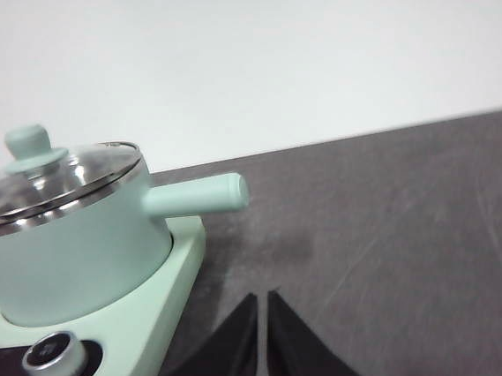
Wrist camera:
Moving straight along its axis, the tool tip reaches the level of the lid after 18.6 centimeters.
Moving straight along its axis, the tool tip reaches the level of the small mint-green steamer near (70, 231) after 15.1 centimeters.
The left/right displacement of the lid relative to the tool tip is 16.1 centimeters left.
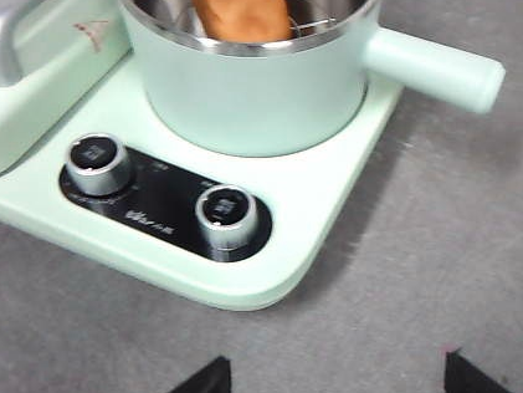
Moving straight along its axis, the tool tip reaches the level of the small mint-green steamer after 22.1 centimeters.
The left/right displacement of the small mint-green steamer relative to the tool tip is 3.7 centimeters left.
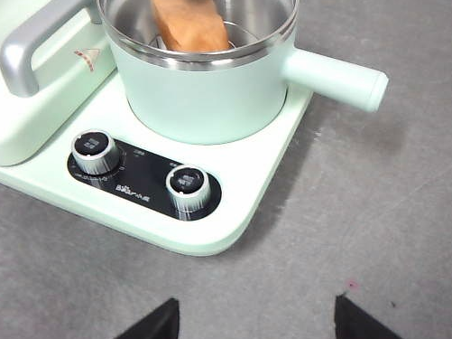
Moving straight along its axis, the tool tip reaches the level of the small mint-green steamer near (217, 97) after 22.1 centimeters.
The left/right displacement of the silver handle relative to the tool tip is 18.4 centimeters left.
